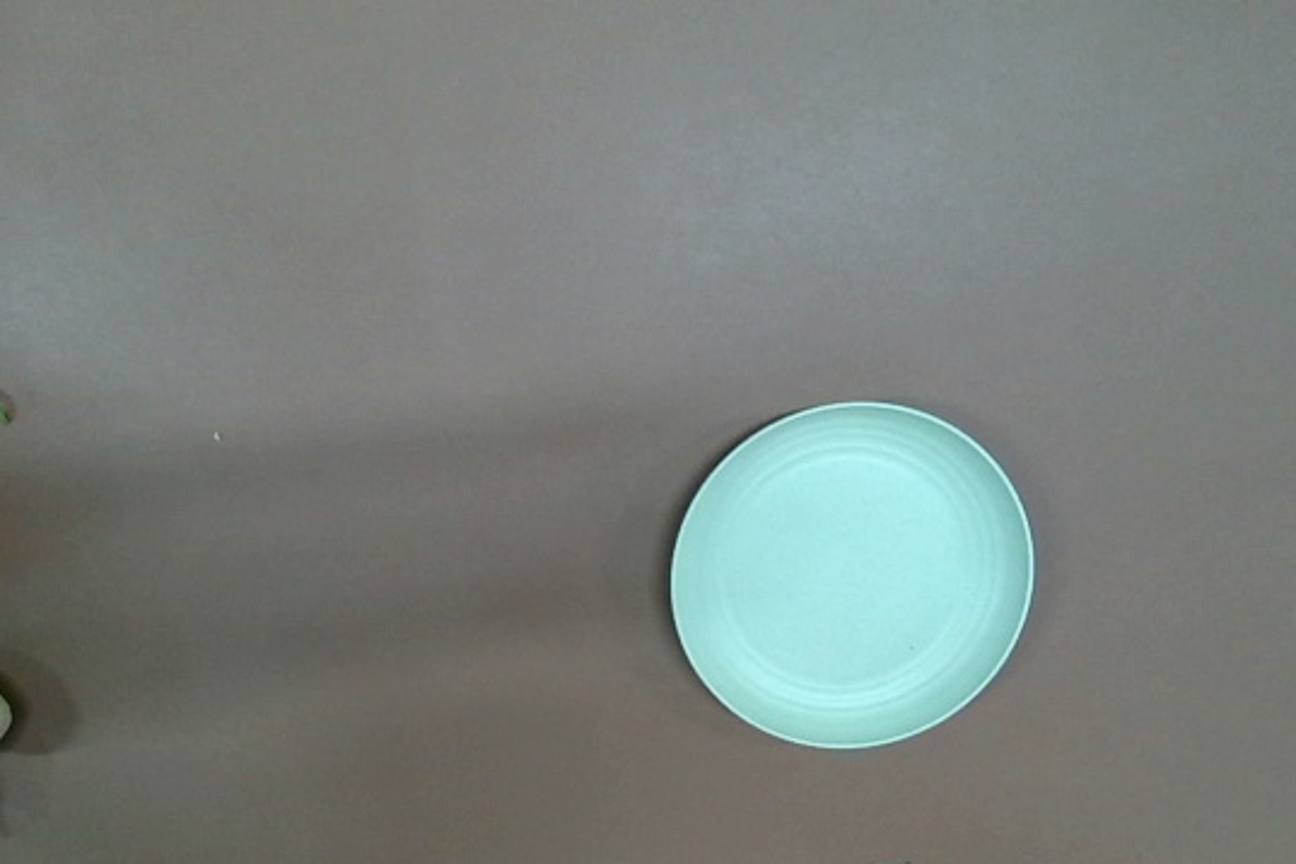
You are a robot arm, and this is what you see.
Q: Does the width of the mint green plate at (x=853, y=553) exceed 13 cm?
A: yep
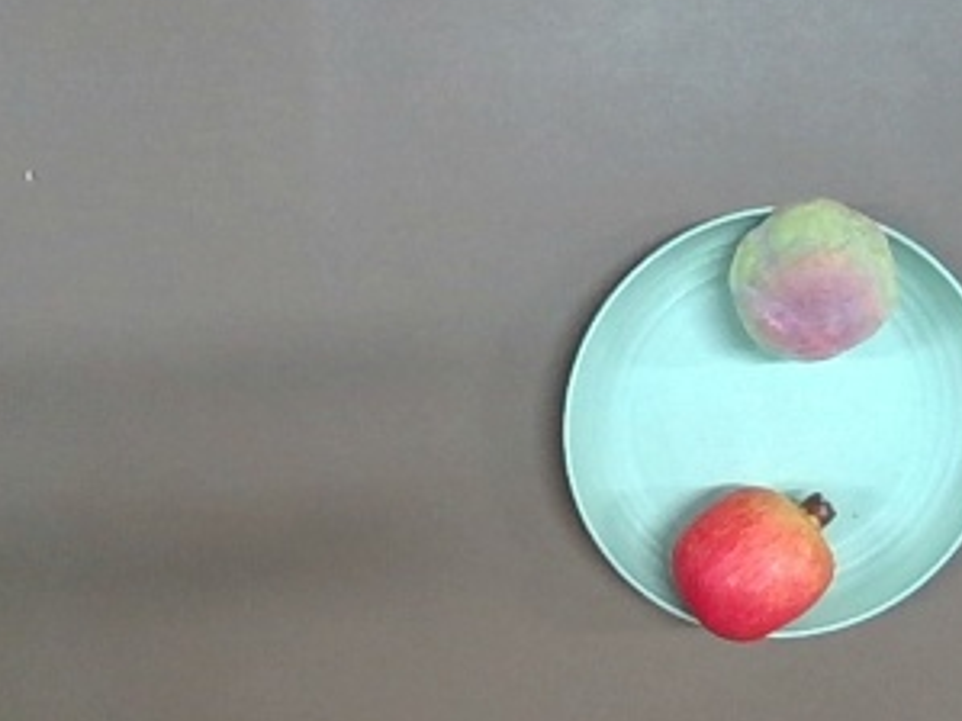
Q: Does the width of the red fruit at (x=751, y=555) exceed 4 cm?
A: yep
